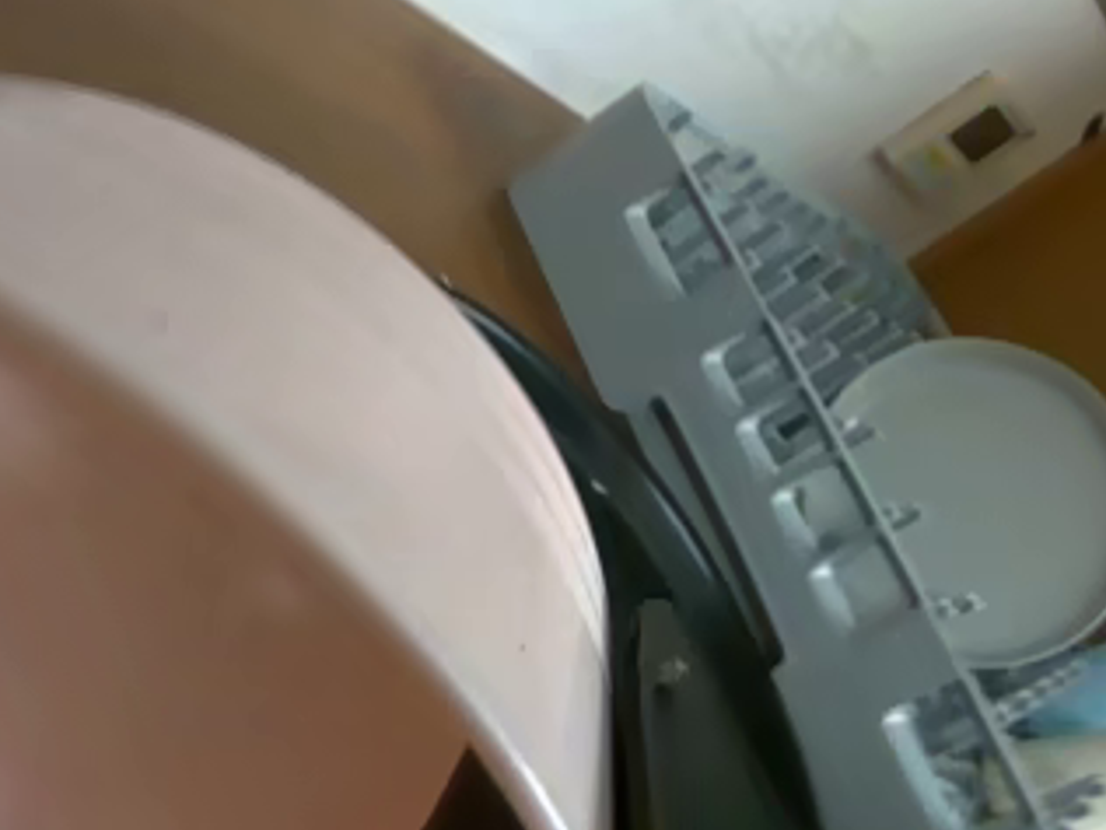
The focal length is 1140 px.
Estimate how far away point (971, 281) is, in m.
1.172
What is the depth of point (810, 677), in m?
0.526
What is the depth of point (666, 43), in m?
0.854
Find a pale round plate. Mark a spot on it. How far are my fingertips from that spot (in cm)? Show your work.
Where the fingertips would meet: at (608, 665), depth ≈ 9.5 cm
Pale round plate: at (1002, 450), depth ≈ 67.1 cm
Forward = object depth - fingertip depth = 67.1 - 9.5 = 57.6 cm
Right of the fingertips ≈ 22.7 cm
Down from the fingertips ≈ 7.7 cm
Distance = √(forward² + right² + down²) = √(57.6² + 22.7² + 7.7²) = 62.4 cm
